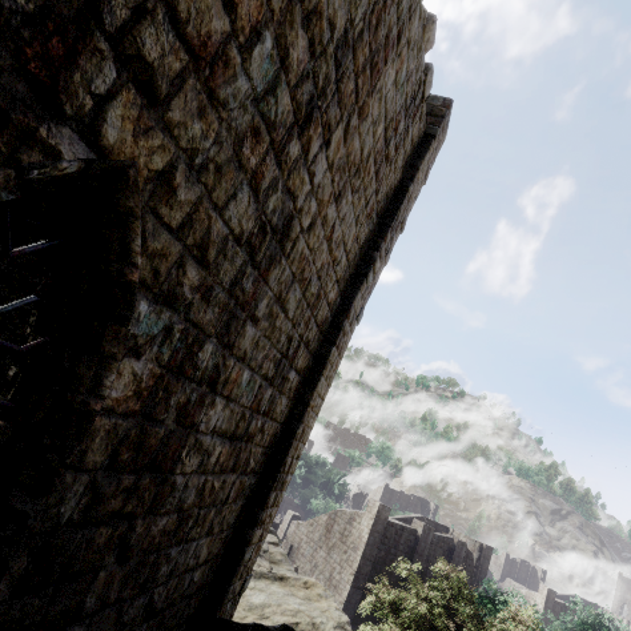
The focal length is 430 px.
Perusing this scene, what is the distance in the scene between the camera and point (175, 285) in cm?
369

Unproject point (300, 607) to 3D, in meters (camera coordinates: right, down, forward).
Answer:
(-0.34, 6.93, 10.18)

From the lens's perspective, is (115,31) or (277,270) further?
(277,270)

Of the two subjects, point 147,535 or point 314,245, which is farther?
point 314,245

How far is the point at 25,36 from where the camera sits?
197 centimetres

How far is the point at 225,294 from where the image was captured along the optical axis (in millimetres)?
4498

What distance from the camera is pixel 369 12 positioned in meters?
5.11

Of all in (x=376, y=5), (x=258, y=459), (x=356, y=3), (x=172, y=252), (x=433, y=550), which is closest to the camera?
(x=172, y=252)

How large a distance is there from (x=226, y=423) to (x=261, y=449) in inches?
77.9

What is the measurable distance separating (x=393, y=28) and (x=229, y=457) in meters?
6.59

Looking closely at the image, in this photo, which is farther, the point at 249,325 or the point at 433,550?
the point at 433,550

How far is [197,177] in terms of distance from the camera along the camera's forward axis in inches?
135

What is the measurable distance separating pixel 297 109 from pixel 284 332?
3.17 metres

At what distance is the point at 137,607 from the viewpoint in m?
5.16

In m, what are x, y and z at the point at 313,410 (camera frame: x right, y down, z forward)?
(-0.02, 1.99, 8.91)

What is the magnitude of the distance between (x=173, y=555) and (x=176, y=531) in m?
0.44

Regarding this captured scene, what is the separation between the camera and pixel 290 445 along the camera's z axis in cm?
818

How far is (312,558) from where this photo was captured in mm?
36197

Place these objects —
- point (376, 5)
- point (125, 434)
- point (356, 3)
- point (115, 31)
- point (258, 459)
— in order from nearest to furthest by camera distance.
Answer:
point (115, 31) → point (125, 434) → point (356, 3) → point (376, 5) → point (258, 459)

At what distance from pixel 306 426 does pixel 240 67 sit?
6934 mm

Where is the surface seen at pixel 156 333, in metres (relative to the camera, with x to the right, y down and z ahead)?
(-1.34, 0.15, 3.69)

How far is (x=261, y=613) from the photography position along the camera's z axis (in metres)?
9.47

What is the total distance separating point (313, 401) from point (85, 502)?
5.34 m
